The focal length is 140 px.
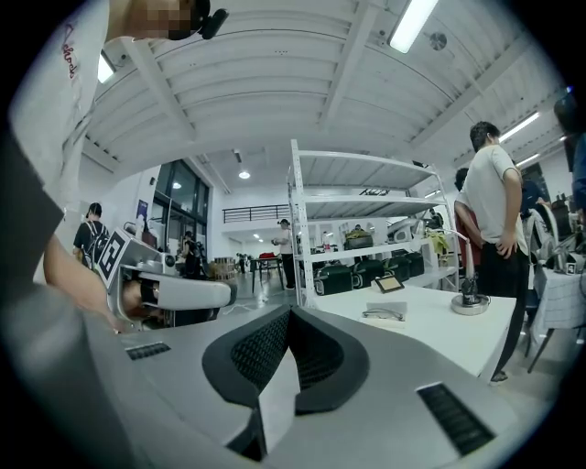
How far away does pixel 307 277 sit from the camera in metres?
0.866

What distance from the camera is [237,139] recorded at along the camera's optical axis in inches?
63.03

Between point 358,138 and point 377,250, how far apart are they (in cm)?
199.6

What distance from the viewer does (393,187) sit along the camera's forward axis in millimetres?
1718

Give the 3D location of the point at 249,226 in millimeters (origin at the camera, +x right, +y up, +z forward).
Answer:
(-2041, 295, 6204)

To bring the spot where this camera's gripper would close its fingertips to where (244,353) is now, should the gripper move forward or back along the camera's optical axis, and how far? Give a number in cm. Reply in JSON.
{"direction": "back", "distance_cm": 4.7}

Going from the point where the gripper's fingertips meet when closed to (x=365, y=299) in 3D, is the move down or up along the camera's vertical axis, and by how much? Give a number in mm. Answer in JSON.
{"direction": "down", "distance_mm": 301}

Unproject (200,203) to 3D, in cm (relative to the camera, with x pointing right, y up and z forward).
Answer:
(-394.9, 124.9, 517.5)

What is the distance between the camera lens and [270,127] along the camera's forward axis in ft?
5.304

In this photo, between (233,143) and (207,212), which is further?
(207,212)

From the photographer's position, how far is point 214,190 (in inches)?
230.51

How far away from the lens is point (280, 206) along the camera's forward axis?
6253 mm

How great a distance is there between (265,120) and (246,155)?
3421 mm

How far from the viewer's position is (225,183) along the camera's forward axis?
19.822ft

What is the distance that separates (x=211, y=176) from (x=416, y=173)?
6.753m

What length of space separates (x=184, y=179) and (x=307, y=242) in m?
5.463

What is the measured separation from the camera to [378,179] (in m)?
1.502

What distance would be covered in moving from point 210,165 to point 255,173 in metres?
1.930

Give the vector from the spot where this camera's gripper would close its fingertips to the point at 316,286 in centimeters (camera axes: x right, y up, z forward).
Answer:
(21.2, -42.7, 108.0)

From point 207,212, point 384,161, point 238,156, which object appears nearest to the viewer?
point 384,161

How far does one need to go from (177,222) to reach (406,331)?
5424 millimetres

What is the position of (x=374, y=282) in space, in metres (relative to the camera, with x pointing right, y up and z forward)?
(0.504, -0.307, 0.755)

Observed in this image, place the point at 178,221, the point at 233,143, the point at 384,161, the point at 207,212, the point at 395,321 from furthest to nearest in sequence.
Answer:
the point at 207,212, the point at 178,221, the point at 233,143, the point at 384,161, the point at 395,321

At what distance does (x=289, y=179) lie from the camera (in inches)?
58.72

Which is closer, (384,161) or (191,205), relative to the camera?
(384,161)

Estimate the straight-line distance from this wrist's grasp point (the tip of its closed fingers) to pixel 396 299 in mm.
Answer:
729

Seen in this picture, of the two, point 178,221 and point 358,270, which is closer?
point 358,270
